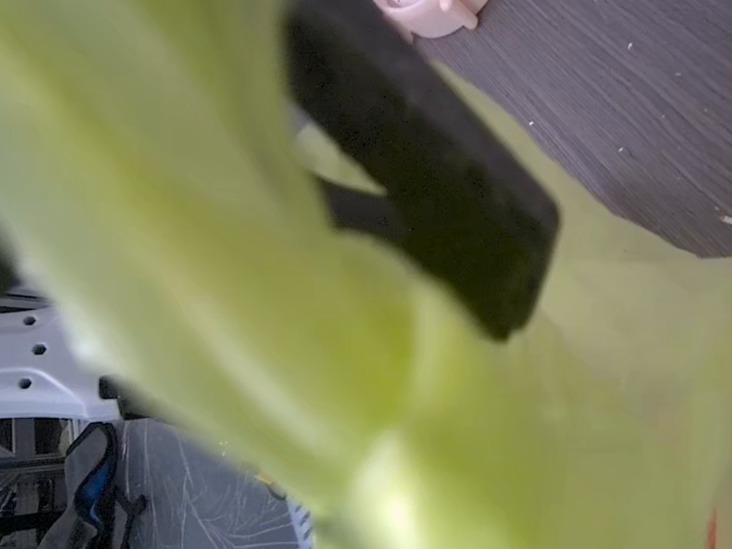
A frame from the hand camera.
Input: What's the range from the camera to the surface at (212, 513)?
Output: 55.9 centimeters or so.
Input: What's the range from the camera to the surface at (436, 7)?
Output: 37.1 centimeters or so.
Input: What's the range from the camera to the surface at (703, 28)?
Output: 24.5 centimeters or so.
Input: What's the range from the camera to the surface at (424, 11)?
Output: 37.7 centimeters or so.
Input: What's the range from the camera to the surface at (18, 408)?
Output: 35.3 centimeters or so.
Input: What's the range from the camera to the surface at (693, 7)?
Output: 25.0 centimeters or so.
